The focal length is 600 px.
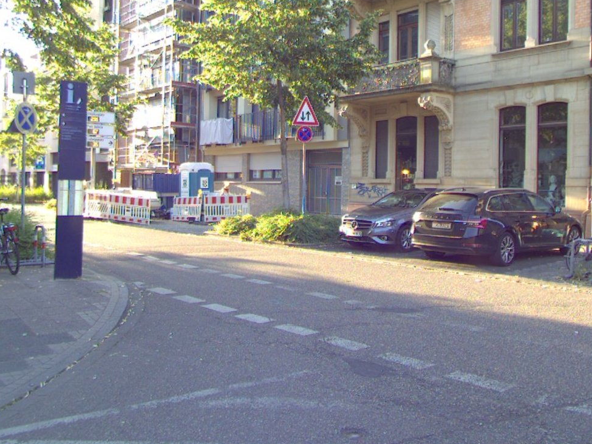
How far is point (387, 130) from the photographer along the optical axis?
21771mm

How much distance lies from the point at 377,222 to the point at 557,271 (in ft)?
13.7

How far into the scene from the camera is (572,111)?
16965mm

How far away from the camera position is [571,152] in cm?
1704

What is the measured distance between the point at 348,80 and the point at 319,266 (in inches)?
366

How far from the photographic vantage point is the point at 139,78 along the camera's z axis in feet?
111

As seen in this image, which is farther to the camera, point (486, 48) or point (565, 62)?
point (486, 48)

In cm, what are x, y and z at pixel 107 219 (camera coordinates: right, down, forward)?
(-677, -7, 2108)

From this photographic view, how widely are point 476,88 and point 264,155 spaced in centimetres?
1087

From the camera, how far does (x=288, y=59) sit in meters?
16.7

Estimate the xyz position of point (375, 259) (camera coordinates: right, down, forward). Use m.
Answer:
(1.59, 0.71, 12.38)

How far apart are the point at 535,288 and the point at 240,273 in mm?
4402

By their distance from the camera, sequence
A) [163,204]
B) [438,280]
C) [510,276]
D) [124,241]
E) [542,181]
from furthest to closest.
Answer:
1. [163,204]
2. [542,181]
3. [124,241]
4. [510,276]
5. [438,280]

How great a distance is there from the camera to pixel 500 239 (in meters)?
12.2

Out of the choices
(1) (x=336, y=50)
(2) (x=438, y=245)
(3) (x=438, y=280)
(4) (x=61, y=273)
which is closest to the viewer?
(4) (x=61, y=273)

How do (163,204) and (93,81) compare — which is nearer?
(163,204)

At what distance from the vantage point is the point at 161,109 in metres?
30.6

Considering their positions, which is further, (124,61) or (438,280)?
(124,61)

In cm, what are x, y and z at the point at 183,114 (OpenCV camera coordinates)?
(-599, -547, 3105)

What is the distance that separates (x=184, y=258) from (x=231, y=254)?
1.13 meters

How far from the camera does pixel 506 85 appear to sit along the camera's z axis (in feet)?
60.0

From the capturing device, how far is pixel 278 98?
56.5ft

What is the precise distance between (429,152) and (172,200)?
34.6 ft
